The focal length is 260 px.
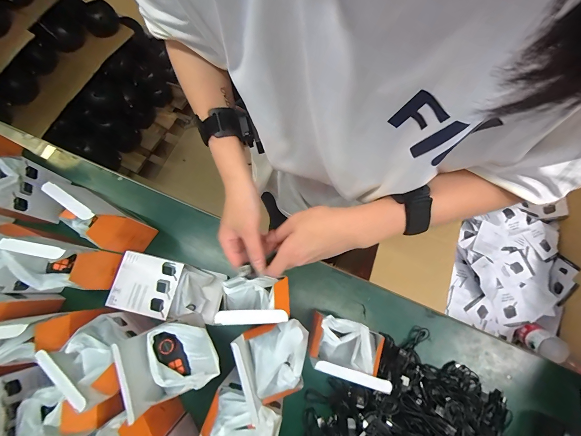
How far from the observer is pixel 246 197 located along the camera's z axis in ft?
1.08

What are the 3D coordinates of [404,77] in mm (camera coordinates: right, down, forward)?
(84, -103, 194)

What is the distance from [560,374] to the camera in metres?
0.48

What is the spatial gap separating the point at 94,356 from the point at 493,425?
0.64 meters

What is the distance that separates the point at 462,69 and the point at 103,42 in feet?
4.65

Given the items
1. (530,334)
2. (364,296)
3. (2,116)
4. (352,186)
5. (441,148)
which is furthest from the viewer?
(2,116)

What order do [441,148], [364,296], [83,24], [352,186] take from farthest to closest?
1. [83,24]
2. [364,296]
3. [352,186]
4. [441,148]

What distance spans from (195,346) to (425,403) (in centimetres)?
38.2

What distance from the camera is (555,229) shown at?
2.422ft

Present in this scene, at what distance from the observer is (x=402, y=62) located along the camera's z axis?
185mm

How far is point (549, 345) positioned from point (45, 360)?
0.99m

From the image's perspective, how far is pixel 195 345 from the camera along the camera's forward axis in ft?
1.28

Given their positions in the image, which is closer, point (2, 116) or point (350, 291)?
point (350, 291)

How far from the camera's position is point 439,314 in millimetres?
506

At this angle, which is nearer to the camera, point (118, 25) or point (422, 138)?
point (422, 138)

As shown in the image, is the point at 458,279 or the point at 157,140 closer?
the point at 458,279

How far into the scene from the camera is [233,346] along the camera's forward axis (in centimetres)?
33.0

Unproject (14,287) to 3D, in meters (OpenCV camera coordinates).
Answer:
(-0.448, 0.112, 0.426)

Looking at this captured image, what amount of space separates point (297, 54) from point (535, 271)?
2.760ft

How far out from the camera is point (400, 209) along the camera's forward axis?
10.60 inches

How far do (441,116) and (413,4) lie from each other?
7.2cm

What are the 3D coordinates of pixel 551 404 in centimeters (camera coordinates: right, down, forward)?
(45.2, 32.3, 45.6)

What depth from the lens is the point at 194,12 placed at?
0.768 feet
